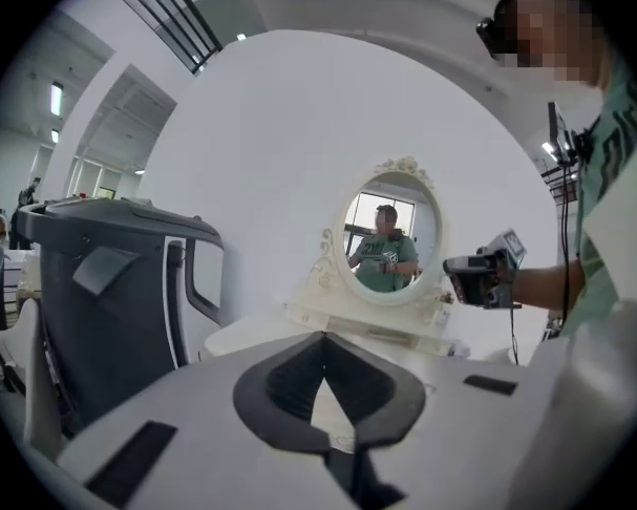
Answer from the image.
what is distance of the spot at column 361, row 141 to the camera roughly 70.0 cm
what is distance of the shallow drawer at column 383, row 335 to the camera roughly 62.5 cm
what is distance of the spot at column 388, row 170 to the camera roughly 66.3 cm
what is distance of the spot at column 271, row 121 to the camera roughly 79.1 cm
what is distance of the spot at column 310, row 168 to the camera roughly 74.0 cm
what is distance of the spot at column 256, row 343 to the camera roughly 41.7 cm
